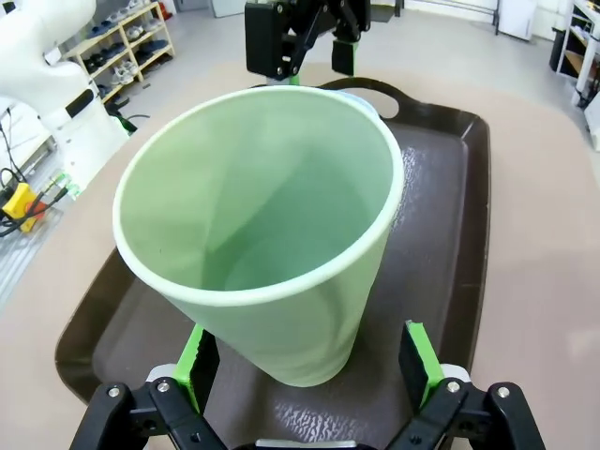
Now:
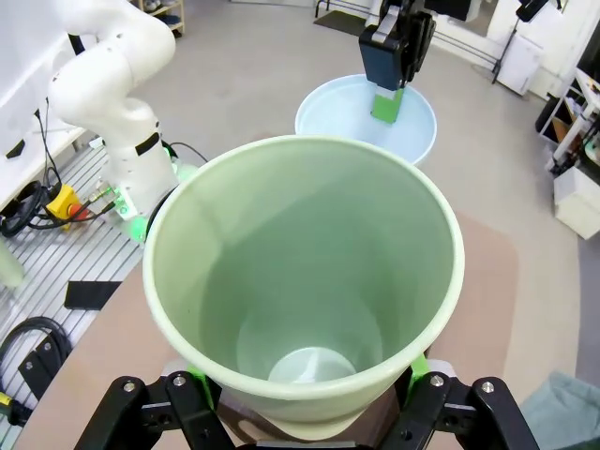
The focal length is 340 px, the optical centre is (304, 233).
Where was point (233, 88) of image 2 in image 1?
hidden
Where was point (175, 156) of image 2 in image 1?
[133, 130]
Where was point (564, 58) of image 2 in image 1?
out of view
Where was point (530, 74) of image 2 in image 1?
[530, 15]
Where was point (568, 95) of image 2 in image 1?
[573, 23]
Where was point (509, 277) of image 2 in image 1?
[575, 153]
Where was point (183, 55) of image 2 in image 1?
[172, 75]
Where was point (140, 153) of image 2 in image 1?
[72, 115]
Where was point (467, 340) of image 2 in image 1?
[545, 242]
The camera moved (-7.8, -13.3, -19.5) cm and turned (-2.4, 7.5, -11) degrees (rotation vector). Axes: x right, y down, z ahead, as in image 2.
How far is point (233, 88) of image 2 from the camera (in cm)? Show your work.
Match in image 1: hidden, so can't triangulate
Depth by eye ≈ 226.2 cm
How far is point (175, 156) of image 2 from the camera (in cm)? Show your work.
Match in image 1: (133, 130)
Lens distortion: too large to triangulate
Depth by eye ≈ 81.6 cm
